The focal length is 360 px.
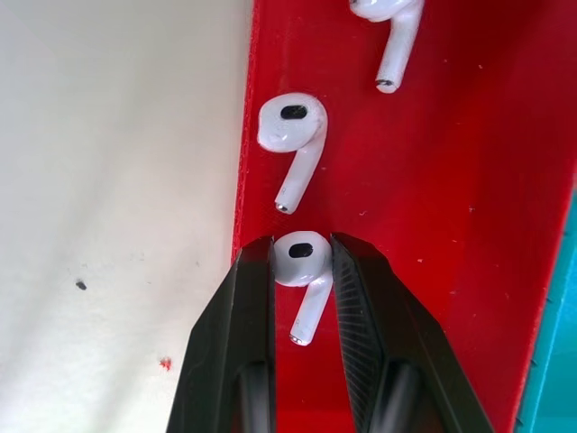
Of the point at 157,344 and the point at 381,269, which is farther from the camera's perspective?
the point at 157,344

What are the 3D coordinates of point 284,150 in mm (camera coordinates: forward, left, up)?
(102, 0, 18)

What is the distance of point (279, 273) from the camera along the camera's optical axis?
95 mm

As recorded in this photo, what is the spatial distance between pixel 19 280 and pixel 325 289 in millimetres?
103

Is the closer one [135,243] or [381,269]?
[381,269]

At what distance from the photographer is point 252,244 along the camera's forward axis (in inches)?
3.56

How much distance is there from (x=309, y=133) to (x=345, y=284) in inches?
1.68

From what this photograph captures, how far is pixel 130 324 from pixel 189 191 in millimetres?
54

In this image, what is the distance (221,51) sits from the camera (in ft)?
0.355

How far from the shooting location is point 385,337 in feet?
0.201

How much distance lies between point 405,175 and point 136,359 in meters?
0.116

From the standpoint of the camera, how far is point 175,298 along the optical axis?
0.127 metres

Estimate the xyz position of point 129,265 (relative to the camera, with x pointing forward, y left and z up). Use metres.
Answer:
(0.123, 0.053, -0.018)

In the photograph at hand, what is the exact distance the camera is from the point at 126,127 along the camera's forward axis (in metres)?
0.112

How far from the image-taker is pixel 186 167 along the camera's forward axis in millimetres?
116

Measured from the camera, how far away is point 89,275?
123mm

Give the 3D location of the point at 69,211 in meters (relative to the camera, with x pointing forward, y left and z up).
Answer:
(0.117, 0.071, 0.001)

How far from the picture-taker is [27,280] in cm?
12.0

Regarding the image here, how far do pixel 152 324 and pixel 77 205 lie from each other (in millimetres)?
49

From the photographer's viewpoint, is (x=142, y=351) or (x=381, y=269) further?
(x=142, y=351)

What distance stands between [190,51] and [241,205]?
49mm
